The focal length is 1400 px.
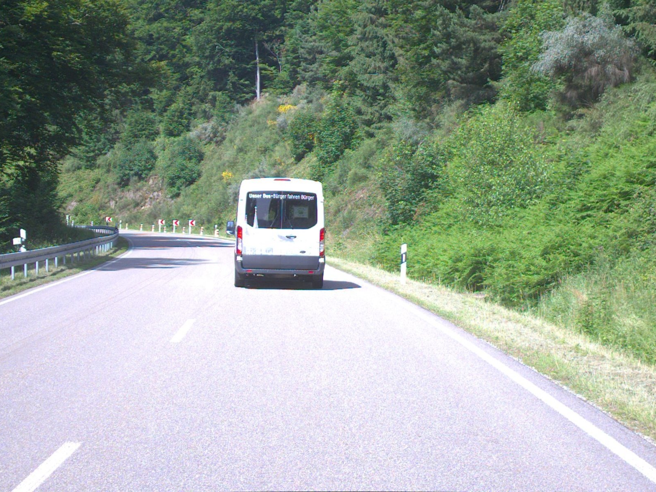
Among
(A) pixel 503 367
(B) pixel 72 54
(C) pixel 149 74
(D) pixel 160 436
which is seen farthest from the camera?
(C) pixel 149 74

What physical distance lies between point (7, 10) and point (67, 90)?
7913 millimetres

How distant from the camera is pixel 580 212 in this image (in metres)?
31.9

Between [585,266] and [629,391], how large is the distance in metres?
14.6

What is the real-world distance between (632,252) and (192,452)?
707 inches

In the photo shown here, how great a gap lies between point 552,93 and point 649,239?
30.6 m

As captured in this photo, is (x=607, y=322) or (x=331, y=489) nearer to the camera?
(x=331, y=489)

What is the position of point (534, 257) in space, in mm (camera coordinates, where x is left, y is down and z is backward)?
(-4512, 255, -30602)

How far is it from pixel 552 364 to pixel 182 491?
321 inches

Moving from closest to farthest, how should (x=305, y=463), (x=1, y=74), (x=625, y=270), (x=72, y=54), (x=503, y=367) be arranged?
(x=305, y=463) → (x=503, y=367) → (x=625, y=270) → (x=1, y=74) → (x=72, y=54)

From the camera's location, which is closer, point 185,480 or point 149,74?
point 185,480

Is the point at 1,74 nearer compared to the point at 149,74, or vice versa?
the point at 1,74

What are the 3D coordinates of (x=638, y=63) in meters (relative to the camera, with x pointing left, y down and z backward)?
(-10.14, -5.92, -45.79)

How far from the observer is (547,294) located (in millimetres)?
27025

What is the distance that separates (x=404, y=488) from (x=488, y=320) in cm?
1324

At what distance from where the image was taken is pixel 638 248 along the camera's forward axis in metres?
25.9

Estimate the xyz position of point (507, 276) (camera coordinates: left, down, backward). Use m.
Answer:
(-3.85, 0.66, -30.12)

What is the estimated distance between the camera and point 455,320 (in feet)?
72.7

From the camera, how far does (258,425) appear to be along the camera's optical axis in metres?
10.7

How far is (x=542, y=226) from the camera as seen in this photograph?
33.3 m

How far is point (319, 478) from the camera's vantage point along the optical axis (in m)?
8.39

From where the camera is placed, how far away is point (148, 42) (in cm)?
7441

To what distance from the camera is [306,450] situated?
9411 millimetres
